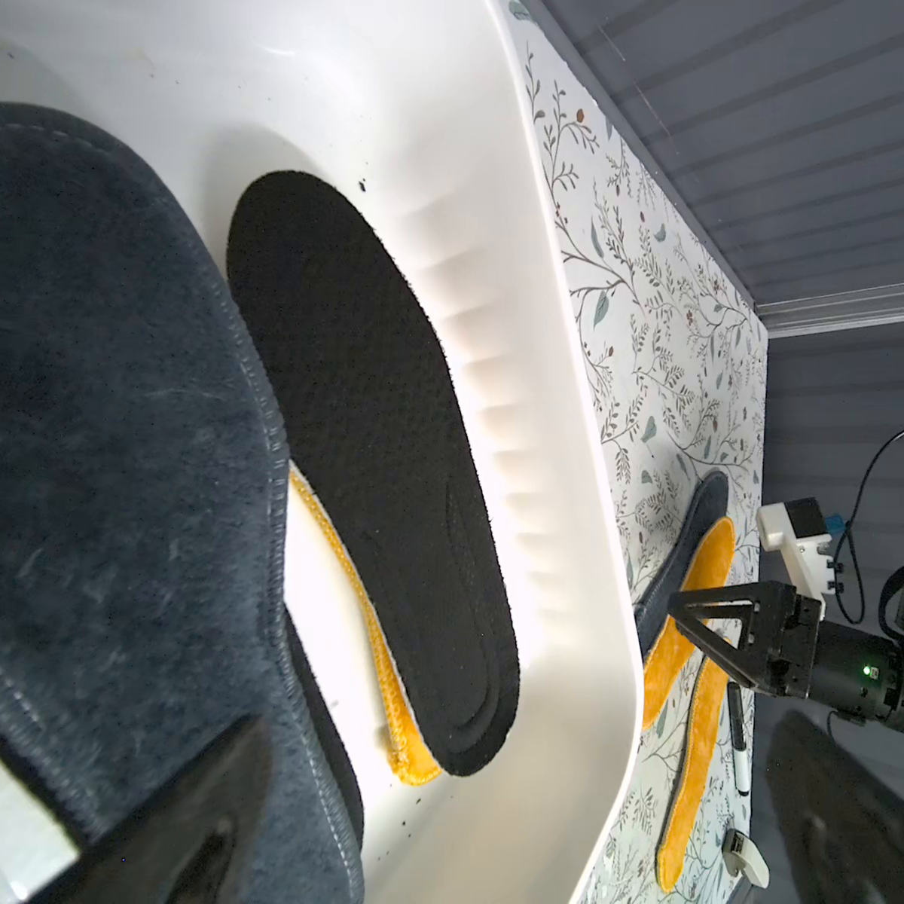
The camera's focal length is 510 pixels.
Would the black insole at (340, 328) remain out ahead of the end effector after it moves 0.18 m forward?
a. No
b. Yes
a.

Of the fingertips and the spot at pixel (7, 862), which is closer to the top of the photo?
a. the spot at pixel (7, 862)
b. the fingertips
b.

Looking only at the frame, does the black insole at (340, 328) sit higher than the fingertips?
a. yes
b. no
a.

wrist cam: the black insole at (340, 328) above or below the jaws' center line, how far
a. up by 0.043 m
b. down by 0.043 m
a.

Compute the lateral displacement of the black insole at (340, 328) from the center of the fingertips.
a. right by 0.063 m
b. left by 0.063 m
b.

